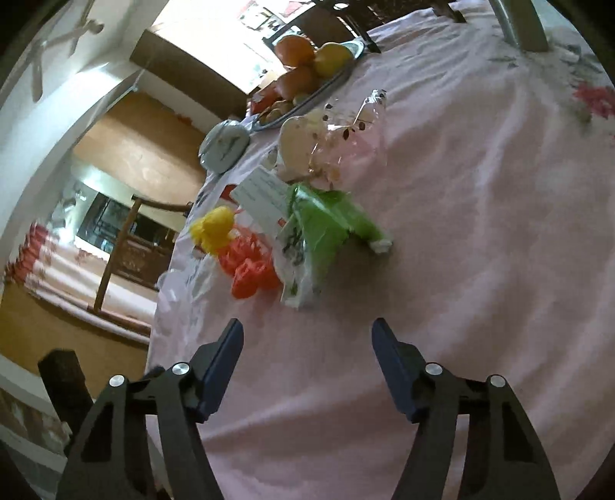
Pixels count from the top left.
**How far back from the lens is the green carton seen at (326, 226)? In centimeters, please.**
11.3 centimeters

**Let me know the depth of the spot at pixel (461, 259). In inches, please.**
4.4 inches

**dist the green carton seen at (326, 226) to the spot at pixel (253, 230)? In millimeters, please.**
127 millimeters

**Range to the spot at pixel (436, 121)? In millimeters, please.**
153 millimeters

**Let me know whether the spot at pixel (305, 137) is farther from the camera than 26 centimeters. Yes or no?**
no

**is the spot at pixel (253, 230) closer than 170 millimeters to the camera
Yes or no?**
no

